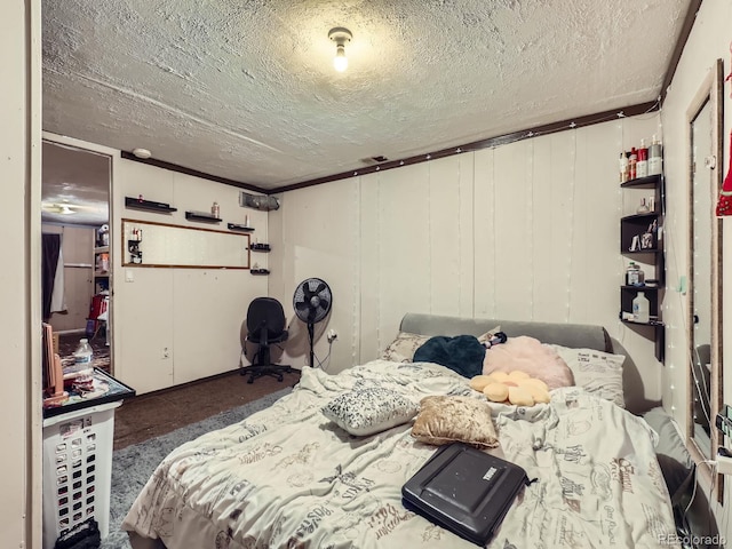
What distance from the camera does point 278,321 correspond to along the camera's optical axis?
4.05 meters

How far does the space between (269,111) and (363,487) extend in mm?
2426

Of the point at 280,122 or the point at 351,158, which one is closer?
the point at 280,122

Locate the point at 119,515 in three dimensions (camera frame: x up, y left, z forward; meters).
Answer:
(-1.28, 1.31, 1.82)

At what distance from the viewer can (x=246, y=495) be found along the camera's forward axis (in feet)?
3.73

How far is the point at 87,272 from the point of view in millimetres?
3182

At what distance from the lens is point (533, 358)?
7.54 ft

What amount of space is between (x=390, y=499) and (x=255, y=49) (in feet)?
7.06

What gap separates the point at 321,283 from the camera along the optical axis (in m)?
3.88

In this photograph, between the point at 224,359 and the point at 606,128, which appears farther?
the point at 224,359

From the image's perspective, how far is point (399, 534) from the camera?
0.96 metres

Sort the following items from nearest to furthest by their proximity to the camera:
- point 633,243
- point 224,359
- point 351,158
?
point 633,243 < point 351,158 < point 224,359

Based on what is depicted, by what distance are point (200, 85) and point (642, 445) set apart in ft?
9.78

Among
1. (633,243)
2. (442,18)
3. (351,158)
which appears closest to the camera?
(442,18)

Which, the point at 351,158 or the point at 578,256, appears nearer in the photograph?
the point at 578,256

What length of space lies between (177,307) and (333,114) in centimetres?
269

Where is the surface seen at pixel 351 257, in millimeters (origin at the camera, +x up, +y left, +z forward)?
(192, 165, 3949)

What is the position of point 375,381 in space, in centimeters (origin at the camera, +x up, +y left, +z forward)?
(-66, -6, 209)

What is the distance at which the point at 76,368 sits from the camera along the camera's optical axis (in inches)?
64.8

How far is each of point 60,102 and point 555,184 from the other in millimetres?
3650

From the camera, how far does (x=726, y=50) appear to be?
3.88ft

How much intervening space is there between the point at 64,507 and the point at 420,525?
5.32 ft

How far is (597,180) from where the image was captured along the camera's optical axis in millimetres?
2557
